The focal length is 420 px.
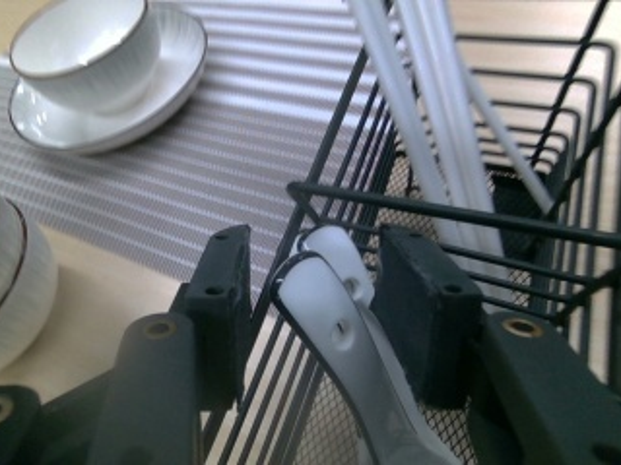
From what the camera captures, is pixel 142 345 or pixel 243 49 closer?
pixel 142 345

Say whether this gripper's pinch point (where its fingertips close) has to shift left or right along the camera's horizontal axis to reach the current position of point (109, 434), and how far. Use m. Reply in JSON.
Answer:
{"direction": "left", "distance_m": 0.023}

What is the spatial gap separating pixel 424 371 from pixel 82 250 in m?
0.28

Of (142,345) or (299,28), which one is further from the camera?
(299,28)

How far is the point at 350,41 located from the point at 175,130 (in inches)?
6.59

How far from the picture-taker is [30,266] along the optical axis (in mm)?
213

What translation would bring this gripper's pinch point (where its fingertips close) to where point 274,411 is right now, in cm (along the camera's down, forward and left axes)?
(8.6, 10.2, 1.8)

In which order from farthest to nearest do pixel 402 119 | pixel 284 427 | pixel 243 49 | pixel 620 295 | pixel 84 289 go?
pixel 243 49, pixel 84 289, pixel 284 427, pixel 402 119, pixel 620 295

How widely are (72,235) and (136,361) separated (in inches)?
11.12

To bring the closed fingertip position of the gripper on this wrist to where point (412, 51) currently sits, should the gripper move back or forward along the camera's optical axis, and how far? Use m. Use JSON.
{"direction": "forward", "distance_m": 0.047}

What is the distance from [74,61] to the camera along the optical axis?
13.13 inches

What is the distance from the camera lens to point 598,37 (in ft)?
1.06

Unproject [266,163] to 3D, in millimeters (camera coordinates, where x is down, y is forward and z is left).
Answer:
(-50, 305, 32)

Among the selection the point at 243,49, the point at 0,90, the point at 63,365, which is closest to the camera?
the point at 63,365

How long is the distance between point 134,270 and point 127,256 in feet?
0.04

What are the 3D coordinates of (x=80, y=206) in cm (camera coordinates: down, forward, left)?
(-2.0, 31.0, 17.7)

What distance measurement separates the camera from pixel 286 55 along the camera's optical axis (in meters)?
0.37

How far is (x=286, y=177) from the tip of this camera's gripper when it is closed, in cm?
18.9

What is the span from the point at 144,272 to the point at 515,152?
0.22 m

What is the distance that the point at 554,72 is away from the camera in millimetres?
311

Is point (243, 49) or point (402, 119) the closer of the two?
point (402, 119)

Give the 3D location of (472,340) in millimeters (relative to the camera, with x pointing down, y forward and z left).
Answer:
(19, 77, -28)

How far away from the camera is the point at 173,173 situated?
31.4cm

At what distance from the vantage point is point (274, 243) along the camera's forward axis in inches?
10.57

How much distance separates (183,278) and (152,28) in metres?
0.20

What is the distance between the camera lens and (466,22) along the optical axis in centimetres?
35.4

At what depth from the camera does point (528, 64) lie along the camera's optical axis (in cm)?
31.8
